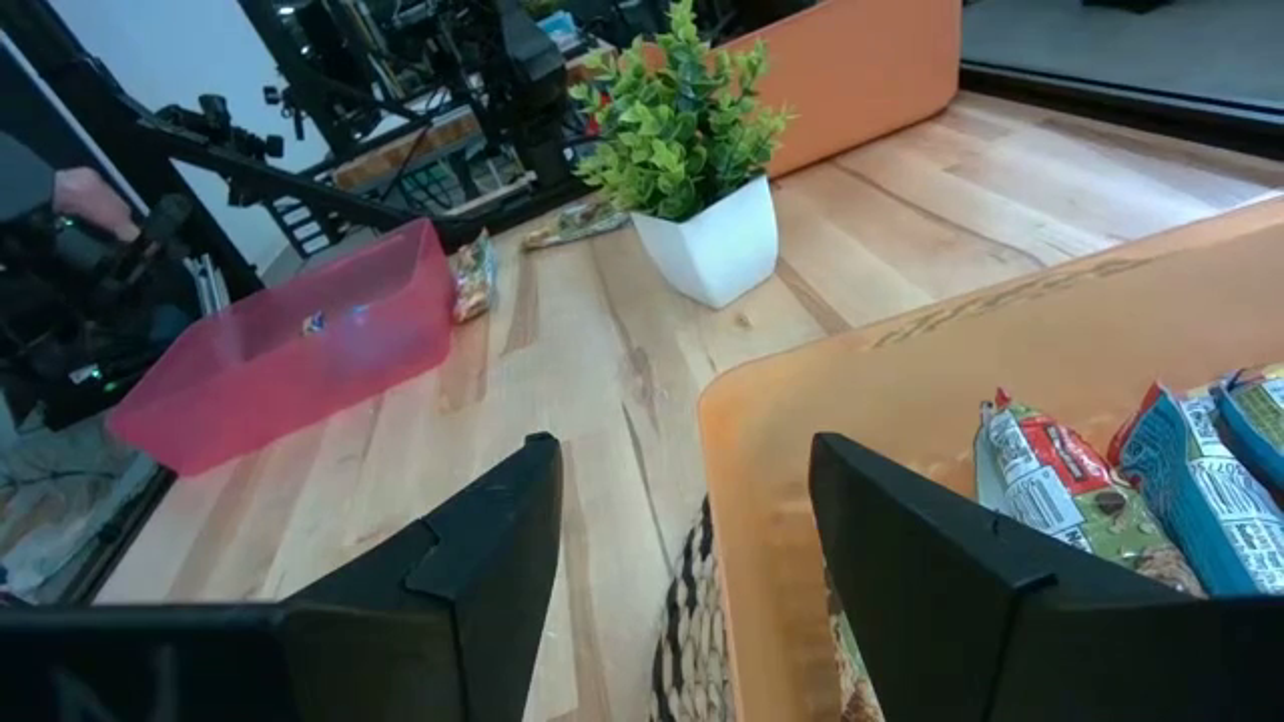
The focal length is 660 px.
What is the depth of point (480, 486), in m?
0.086
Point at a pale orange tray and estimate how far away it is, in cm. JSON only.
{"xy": [1160, 309], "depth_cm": 21.4}
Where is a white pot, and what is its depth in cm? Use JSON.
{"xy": [715, 251], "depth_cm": 38.6}
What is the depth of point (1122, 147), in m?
0.394
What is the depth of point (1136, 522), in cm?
17.9
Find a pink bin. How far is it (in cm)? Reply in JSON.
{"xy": [336, 333], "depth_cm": 47.1}
